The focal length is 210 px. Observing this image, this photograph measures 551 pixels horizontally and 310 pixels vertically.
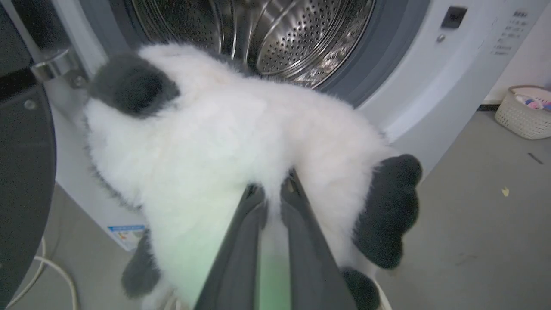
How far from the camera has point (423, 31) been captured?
22.9 centimetres

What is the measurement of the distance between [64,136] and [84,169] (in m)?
0.06

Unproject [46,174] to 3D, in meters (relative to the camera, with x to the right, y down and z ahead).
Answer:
(-0.225, 0.025, 0.199)

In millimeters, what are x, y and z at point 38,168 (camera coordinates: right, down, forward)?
(-224, 18, 190)

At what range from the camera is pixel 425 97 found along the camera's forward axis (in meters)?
0.28

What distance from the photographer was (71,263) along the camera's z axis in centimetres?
46.0

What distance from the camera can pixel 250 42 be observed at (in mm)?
555

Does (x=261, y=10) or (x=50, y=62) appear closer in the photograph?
(x=50, y=62)

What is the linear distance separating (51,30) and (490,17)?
448 mm

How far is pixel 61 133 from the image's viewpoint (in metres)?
0.24

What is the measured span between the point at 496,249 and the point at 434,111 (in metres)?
0.53

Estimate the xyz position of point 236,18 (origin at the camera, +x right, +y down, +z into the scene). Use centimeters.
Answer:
(-9.0, -32.8, 51.7)

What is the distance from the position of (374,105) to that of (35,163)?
1.266 ft

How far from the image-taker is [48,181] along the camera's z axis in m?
0.20

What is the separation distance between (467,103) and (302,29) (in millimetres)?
402

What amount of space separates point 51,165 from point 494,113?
156.8 centimetres

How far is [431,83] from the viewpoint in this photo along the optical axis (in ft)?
0.88

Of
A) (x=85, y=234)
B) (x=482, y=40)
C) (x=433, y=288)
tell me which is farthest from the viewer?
(x=85, y=234)

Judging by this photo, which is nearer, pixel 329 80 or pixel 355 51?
pixel 355 51

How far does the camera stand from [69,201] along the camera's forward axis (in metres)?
0.58

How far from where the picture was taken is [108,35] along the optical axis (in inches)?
7.81

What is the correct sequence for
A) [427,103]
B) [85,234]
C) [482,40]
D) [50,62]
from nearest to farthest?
[50,62] < [482,40] < [427,103] < [85,234]

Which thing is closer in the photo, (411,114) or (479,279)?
(411,114)
